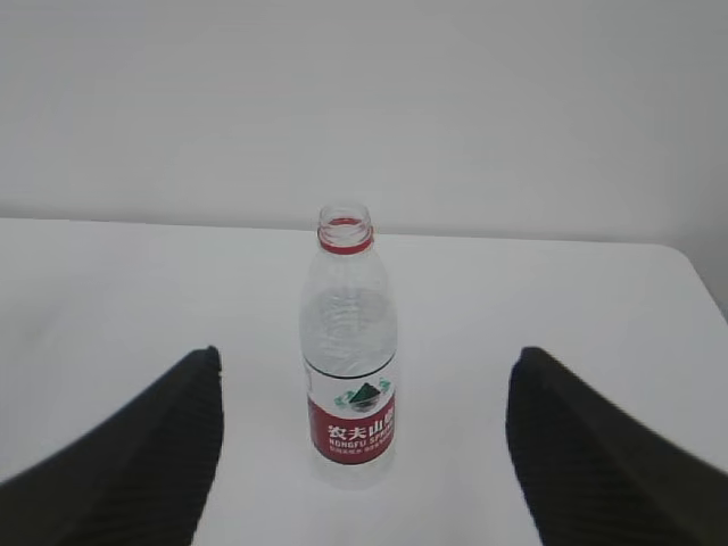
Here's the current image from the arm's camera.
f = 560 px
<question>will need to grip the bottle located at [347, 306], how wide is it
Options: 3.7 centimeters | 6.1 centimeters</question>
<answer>6.1 centimeters</answer>
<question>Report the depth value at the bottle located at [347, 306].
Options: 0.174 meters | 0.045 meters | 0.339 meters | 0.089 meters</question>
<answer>0.339 meters</answer>
